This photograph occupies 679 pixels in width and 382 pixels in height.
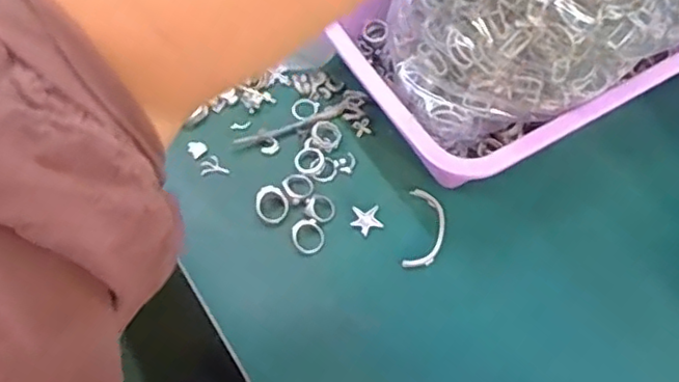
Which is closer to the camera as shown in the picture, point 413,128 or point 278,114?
point 413,128

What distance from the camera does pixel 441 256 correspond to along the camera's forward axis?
48.1 cm

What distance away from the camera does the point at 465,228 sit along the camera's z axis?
49.0 centimetres

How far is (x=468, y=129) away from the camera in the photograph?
47.2 cm

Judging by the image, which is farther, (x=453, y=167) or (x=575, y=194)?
(x=575, y=194)

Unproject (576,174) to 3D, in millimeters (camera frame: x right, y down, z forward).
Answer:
(191, -13, 514)

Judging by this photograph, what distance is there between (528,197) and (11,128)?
406 mm

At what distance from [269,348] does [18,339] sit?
266 mm

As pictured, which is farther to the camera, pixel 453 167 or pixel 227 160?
pixel 227 160

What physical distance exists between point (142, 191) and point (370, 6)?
381 mm

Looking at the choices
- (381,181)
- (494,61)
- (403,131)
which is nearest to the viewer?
(494,61)

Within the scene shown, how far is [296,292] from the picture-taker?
46.3cm

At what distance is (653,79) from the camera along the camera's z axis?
0.465m

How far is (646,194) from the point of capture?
514mm

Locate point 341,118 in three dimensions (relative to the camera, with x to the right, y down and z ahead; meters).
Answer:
(0.001, -0.060, 0.532)

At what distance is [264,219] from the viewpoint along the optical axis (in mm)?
482

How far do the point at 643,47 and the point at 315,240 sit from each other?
0.255 metres

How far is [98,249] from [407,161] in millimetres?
342

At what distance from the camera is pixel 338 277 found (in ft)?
1.553

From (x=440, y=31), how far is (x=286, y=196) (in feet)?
0.544

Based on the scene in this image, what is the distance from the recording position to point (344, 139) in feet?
1.710

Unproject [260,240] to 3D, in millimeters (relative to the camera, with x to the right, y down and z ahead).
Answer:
(-59, 37, 474)

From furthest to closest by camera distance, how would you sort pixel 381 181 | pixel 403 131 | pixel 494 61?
1. pixel 381 181
2. pixel 403 131
3. pixel 494 61
